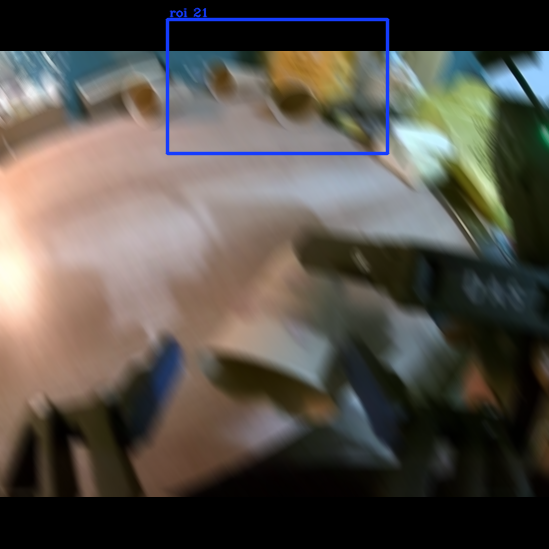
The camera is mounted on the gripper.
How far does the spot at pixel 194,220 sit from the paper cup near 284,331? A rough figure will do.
15 centimeters
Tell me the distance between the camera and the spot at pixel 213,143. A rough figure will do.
30 centimeters
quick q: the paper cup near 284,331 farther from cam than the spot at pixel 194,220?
No
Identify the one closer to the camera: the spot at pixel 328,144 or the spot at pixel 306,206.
The spot at pixel 306,206
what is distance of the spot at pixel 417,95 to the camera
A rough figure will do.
37 centimeters
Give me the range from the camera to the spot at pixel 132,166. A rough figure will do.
24 centimeters
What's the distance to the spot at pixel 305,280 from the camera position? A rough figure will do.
14 centimeters
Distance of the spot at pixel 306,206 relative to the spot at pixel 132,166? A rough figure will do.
20 centimeters
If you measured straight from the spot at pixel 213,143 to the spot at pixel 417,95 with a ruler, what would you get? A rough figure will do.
42 centimeters
